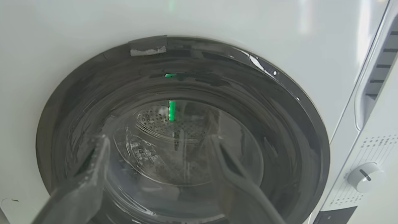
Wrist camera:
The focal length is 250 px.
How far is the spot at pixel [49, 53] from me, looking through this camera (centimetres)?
About 35 cm.
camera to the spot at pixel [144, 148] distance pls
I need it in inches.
About 19 in.
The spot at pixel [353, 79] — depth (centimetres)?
About 38 cm.
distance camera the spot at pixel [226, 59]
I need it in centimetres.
About 32 cm.
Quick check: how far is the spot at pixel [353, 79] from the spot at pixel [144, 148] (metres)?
About 0.36 m.
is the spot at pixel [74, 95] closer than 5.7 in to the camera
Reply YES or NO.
NO.
